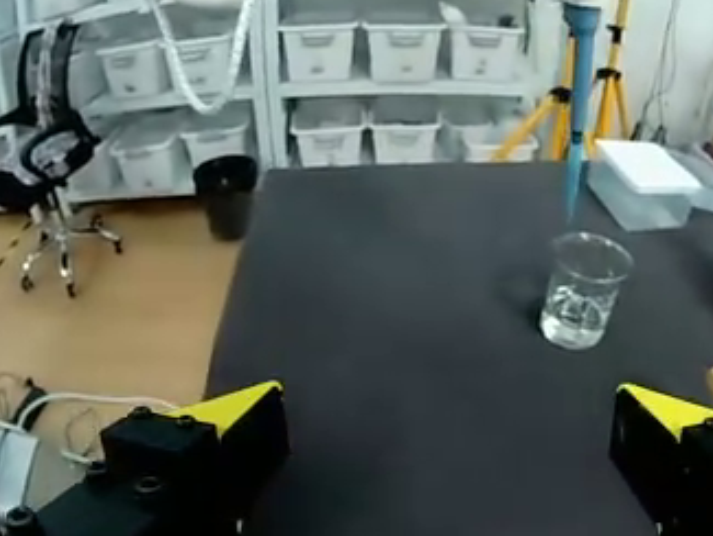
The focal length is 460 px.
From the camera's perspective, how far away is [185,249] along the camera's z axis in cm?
180.1

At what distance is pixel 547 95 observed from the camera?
1.608 metres

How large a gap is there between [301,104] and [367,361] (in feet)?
5.957

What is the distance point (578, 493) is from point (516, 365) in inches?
4.77

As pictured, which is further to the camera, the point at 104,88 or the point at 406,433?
the point at 104,88

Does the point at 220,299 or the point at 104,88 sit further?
the point at 104,88

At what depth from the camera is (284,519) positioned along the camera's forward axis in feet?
0.878

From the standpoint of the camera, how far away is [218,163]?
5.894ft

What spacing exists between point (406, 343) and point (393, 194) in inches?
9.66

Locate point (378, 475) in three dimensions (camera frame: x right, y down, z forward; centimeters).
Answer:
(0.9, 13.9, 29.0)

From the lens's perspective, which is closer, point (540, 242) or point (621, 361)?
point (621, 361)

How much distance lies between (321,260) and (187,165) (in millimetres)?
1695

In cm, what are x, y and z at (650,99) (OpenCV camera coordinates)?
(161.5, -93.5, 208.3)

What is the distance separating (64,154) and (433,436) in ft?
5.574

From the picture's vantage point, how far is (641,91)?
2.064 metres

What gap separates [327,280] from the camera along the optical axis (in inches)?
17.78

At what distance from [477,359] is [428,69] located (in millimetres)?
1497

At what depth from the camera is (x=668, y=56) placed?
1930 mm

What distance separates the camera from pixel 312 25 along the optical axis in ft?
5.032

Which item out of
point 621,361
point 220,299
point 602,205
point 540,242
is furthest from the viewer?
point 220,299

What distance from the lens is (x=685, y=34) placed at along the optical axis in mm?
1840

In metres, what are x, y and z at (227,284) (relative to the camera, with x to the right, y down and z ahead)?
(-0.471, 0.064, 1.635)

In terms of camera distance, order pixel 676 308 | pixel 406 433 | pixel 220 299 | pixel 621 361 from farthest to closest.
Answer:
1. pixel 220 299
2. pixel 676 308
3. pixel 621 361
4. pixel 406 433
